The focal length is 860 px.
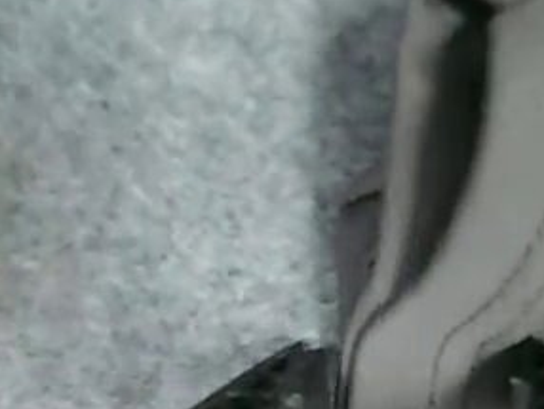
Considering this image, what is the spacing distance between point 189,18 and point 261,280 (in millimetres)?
36

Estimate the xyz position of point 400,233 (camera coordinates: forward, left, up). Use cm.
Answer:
(10.6, -1.6, -0.4)

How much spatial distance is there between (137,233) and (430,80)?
0.145 feet

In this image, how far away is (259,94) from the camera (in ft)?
0.347

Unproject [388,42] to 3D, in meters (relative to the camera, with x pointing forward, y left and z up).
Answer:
(0.100, -0.014, 0.019)

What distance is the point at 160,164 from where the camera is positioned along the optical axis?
112 mm

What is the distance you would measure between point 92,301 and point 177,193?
0.022 metres

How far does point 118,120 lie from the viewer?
0.362 ft

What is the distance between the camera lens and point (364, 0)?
0.323ft

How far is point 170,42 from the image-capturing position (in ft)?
0.343

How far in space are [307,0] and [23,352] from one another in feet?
0.219

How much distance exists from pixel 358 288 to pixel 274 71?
3.1 cm

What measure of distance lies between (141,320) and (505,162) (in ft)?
0.183

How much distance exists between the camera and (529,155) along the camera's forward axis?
100mm

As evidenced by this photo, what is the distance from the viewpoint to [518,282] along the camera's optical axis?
10.7cm

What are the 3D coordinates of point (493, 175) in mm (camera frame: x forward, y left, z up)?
(101, -26, 3)

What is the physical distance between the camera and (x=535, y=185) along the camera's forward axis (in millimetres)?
101

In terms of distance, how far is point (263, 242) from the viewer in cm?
11.5
